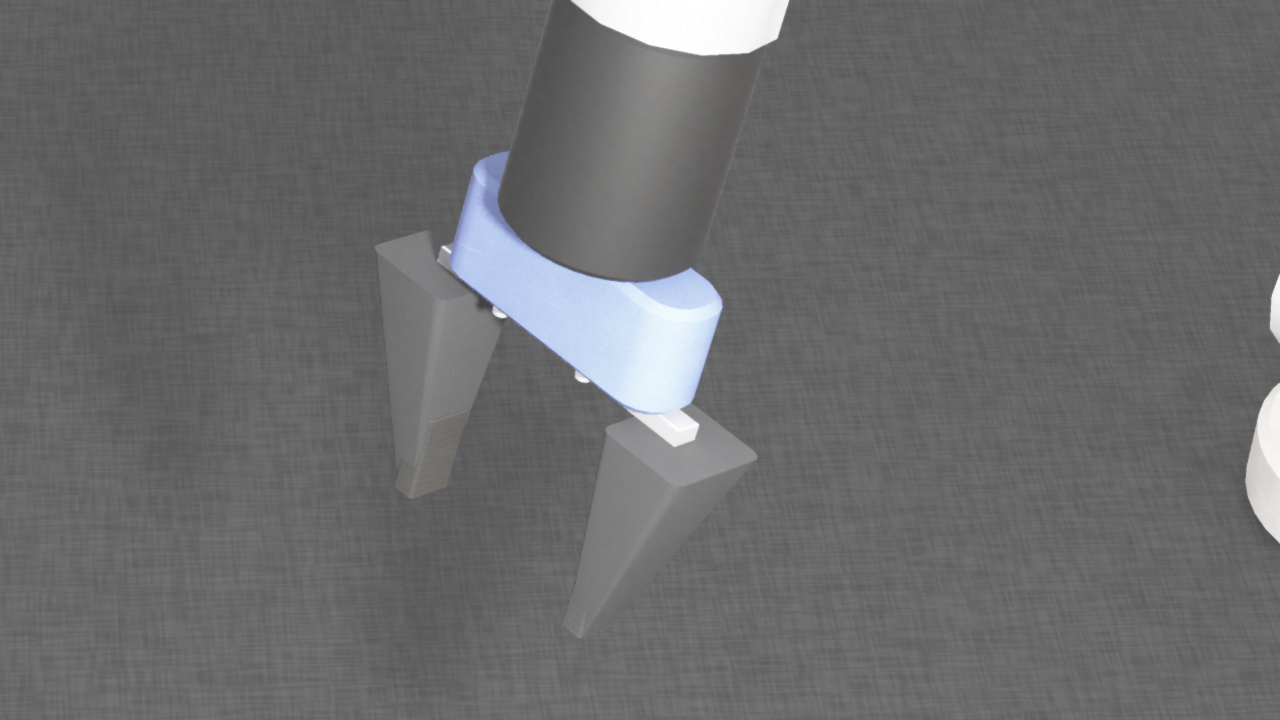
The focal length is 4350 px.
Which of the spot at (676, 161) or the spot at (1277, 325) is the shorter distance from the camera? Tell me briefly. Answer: It looks like the spot at (676, 161) is nearer.
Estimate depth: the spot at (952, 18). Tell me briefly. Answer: The depth is 1.96 m.
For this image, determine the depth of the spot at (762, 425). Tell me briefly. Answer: Its depth is about 1.73 m.
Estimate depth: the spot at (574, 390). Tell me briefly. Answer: It's roughly 1.73 m from the lens.
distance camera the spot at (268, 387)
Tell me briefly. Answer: Roughly 1.72 m from the viewpoint.
